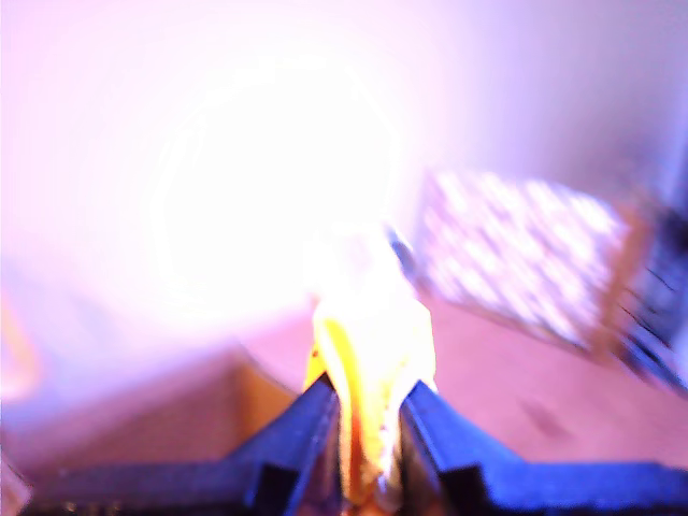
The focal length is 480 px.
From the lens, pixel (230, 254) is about sixty-six centimetres away.
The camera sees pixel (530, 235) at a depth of sixty-nine centimetres.
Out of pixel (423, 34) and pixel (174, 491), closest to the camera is pixel (174, 491).
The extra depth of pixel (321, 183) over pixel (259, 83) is eleven centimetres.
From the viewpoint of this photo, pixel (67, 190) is fifty-one centimetres away.
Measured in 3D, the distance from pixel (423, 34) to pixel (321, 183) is twenty-seven centimetres.
